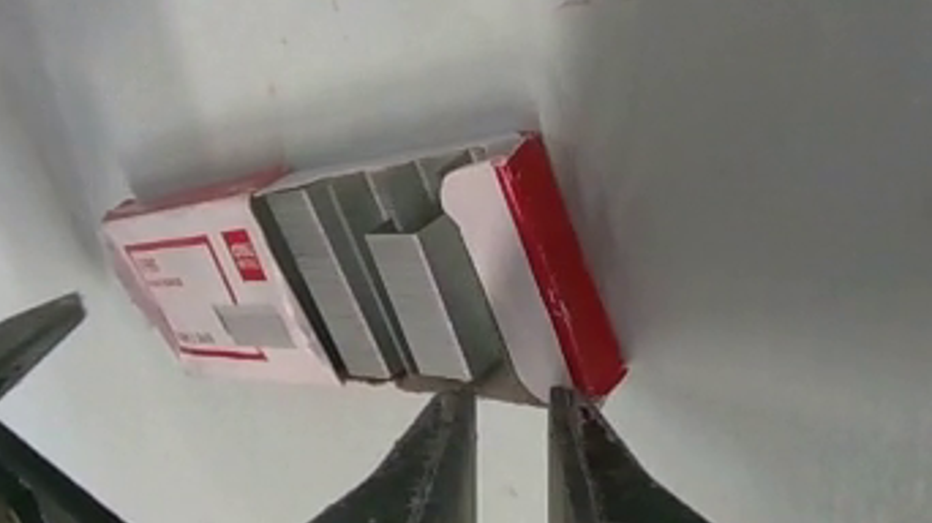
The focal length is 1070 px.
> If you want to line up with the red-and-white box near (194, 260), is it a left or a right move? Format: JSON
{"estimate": "left"}
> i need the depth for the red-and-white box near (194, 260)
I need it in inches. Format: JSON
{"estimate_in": 7.8}
